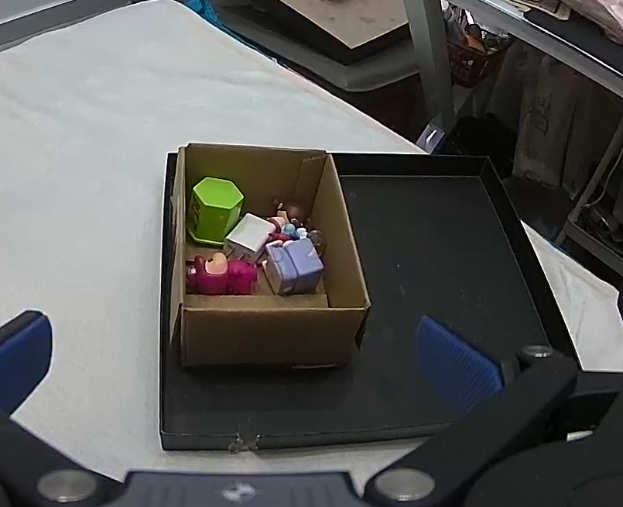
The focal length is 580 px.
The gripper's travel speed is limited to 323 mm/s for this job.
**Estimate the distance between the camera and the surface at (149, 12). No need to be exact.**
96 centimetres

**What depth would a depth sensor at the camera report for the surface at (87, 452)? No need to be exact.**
44 centimetres

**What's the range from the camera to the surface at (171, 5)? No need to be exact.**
98 centimetres

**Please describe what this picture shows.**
An open cardboard box holding small, colourful objects stands in a black tray on a white cloth, with parts of a gripper visible in the foreground.

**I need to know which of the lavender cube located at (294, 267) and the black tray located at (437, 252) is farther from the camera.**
The black tray

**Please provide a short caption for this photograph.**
Cardboard box of colourful toys in a black tray

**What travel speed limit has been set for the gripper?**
The gripper's travel speed is limited to 323 mm/s.

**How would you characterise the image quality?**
Slightly soft and grainy, but legible.

